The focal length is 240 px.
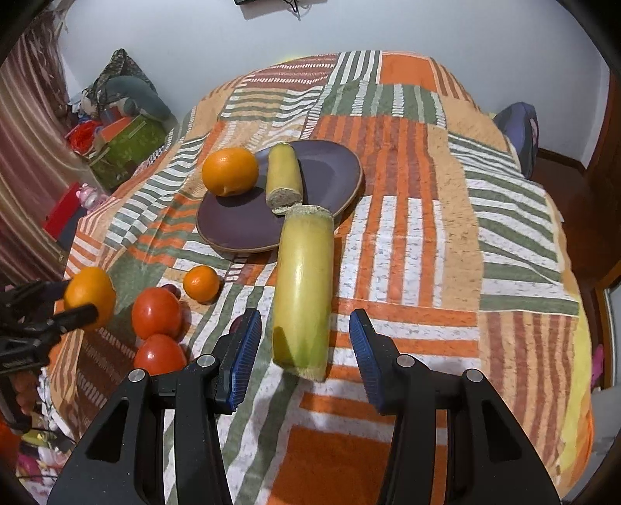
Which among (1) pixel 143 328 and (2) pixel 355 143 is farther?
(2) pixel 355 143

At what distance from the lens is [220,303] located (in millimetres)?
202

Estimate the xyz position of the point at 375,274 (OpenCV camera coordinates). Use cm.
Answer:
(5.4, 1.3, 17.3)

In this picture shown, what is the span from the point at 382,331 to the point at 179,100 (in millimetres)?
1678

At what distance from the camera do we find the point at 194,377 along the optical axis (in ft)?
0.22

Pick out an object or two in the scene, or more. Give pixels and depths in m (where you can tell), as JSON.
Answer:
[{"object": "large orange", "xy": [90, 297]}, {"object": "small mandarin", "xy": [201, 282], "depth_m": 0.195}, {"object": "dark plate", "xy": [330, 171], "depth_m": 0.246}, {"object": "striped bedspread", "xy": [408, 241], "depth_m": 0.174}]

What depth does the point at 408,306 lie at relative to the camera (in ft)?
0.52

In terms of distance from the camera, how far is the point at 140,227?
0.30m

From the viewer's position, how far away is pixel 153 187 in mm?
378

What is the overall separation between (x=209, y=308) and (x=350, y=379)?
137 millimetres

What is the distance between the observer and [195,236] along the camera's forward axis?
0.26 m

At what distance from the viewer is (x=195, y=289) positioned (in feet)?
0.64

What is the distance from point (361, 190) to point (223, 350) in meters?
0.20

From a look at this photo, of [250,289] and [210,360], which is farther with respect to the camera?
[250,289]

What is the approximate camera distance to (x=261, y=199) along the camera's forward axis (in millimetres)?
264

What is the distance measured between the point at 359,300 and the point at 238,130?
37.1 cm

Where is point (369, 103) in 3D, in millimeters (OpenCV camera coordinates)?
(104, -245, 315)

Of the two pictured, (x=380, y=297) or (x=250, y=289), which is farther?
(x=250, y=289)
